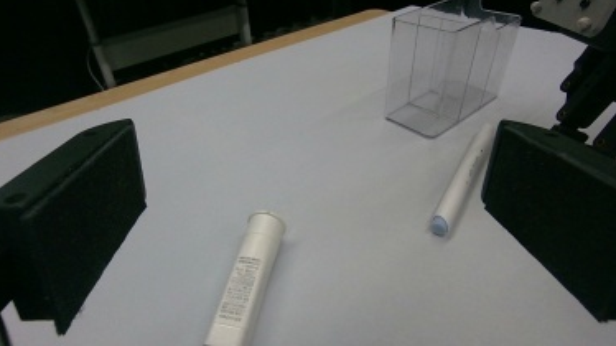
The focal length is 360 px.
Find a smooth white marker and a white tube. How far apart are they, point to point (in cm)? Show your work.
Smooth white marker: at (476, 154), depth ~ 29.6 cm
White tube: at (231, 328), depth ~ 18.3 cm
Gap in the image plane ~ 20.6 cm
Depth gap = 29.6 - 18.3 = 11.3 cm
Straight-line distance = sqrt(gap in the image plane**2 + depth gap**2) = sqrt(20.6**2 + 11.3**2) = 23.5 cm
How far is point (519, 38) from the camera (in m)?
0.523
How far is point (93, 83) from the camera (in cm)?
179.7
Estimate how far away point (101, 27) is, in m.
1.841
